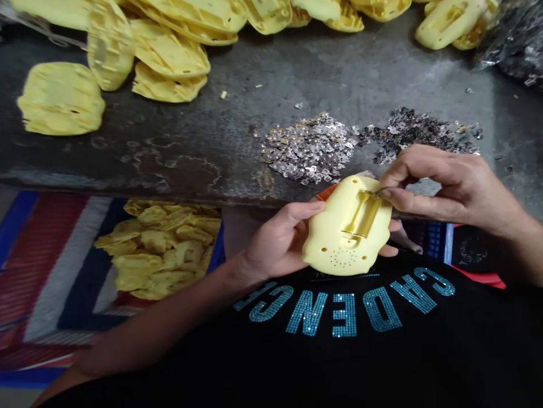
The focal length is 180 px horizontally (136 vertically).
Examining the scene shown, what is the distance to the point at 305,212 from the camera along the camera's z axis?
0.502 ft

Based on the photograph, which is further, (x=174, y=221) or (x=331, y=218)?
(x=174, y=221)

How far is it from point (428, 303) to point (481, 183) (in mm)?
127

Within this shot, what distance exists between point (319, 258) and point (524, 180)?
353mm

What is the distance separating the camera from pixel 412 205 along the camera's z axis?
11.0 centimetres

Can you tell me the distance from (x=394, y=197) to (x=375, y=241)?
2.20 inches

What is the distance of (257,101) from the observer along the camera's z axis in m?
0.289

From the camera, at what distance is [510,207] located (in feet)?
0.253

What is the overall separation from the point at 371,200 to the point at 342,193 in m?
0.034

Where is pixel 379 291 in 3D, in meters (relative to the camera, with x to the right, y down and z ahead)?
(0.085, 0.099, 0.134)

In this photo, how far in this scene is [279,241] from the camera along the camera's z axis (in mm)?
171

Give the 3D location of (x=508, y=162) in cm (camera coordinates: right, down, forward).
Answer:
(35.0, -8.7, 16.3)

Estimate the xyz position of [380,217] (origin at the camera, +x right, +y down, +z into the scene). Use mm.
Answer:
(91, 16, 143)

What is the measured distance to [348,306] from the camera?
0.139 meters

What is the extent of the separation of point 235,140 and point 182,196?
0.378 feet

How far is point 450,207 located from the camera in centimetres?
9.7

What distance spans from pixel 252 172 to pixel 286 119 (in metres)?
0.110

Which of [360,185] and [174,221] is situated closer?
[360,185]

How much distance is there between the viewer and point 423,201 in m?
0.107

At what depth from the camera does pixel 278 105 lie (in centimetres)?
27.9
